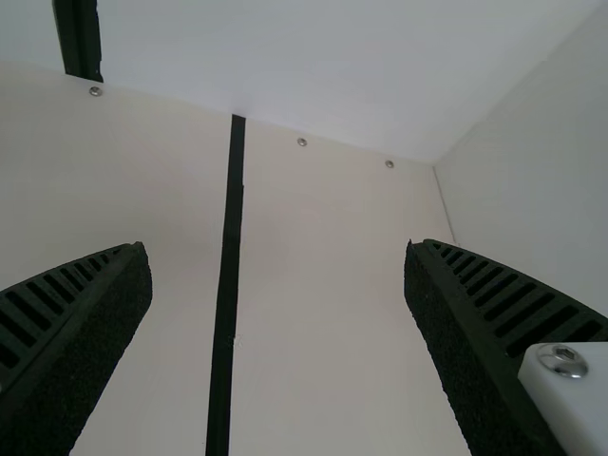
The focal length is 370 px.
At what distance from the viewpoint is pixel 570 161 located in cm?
39.1

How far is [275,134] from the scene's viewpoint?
503mm

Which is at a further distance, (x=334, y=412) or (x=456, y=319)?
(x=334, y=412)

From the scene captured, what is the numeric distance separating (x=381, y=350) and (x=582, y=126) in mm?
314

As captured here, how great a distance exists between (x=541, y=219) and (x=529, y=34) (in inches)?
8.28

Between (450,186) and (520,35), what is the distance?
8.30 inches

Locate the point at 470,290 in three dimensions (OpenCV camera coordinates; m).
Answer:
(0.040, 0.015, 0.089)

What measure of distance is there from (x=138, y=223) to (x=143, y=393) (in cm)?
15.8

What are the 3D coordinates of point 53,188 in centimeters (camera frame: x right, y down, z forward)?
(-23.9, -3.7, 35.2)

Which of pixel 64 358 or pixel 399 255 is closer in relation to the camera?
pixel 64 358

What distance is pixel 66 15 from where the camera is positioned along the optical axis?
37.4 cm

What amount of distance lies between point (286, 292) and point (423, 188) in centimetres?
29.3

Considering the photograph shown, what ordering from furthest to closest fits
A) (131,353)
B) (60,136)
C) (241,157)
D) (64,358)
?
1. (241,157)
2. (60,136)
3. (131,353)
4. (64,358)

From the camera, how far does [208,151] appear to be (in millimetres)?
445

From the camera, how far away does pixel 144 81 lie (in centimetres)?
44.5

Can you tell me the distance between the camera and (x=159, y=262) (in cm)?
35.3

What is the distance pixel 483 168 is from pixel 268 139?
0.292m

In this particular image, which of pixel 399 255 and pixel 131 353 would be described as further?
pixel 399 255

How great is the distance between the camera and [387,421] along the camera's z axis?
0.355 meters

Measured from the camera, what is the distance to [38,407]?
6.3 cm

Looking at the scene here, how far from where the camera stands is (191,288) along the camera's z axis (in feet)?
1.154

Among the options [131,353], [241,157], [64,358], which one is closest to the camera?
[64,358]

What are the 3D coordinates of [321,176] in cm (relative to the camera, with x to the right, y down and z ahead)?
(2.2, -6.8, 49.5)
